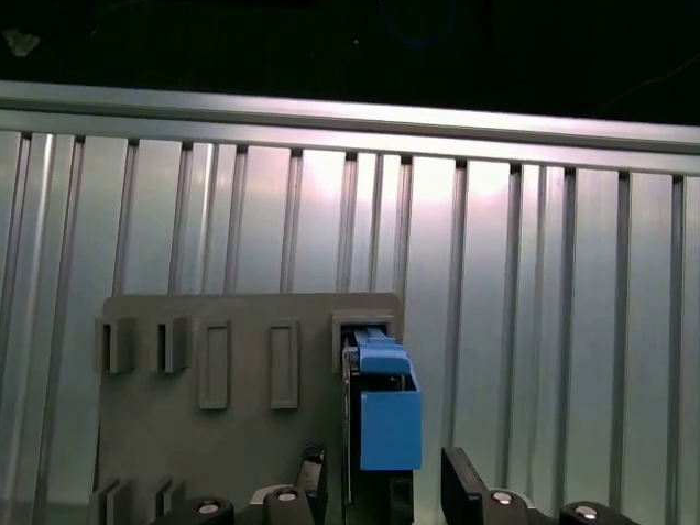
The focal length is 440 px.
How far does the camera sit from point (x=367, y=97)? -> approximately 42.2 inches
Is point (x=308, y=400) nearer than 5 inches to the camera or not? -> nope
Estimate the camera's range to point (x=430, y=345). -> approximately 12.0 inches
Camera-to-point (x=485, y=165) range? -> approximately 12.4 inches
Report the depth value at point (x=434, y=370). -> approximately 12.0 inches
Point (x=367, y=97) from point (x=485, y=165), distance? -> approximately 32.7 inches
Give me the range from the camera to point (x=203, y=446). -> approximately 11.5 inches
